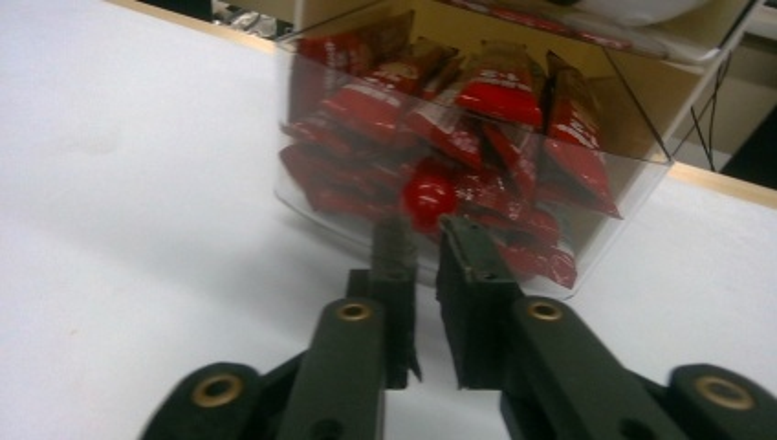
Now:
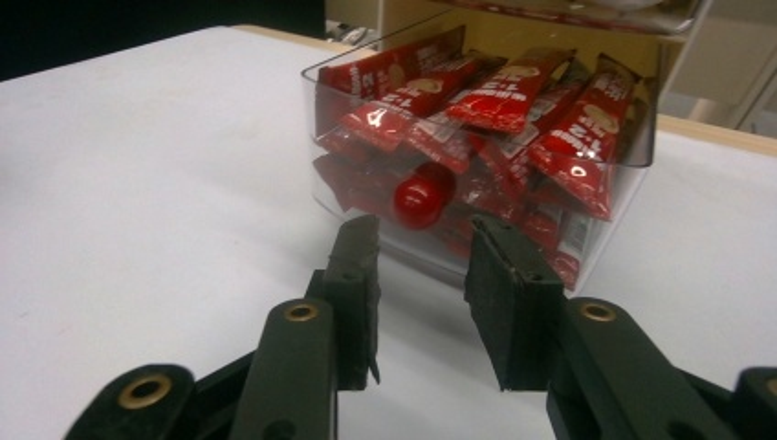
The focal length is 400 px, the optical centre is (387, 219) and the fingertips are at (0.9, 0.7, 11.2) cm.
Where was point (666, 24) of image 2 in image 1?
[682, 50]
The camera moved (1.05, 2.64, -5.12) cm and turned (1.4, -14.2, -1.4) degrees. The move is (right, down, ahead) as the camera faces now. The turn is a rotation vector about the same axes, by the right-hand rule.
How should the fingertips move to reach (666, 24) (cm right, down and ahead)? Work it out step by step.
Match in image 1: (682, 50)
Lens distortion: small
Corrected for the turn = (682, 50) rotated by (-1.4, 14.2, 1.4) degrees = (874, 29)
Shift in x = 874 - 666 = 208 px
Pixels from centre = 874 - 387 = 487 px
Depth = (focal length × move right - pixels from centre × move ahead) / shift = (400 × 1.05 - 487 × (-5.12)) / 208 = (420 - (-2493.44)) / 208 = 2913.44 / 208 = 14.0 cm
Right of the camera ≈ 9.9 cm
Down from the camera ≈ -6.9 cm
From the fingertips = (right, down, depth) - fingertips = (9.9, -6.9, 14.0) - (0.9, 0.7, 11.2) = (9.0, -7.6, 2.8) cm
Would the fingertips close on that exact spot? no
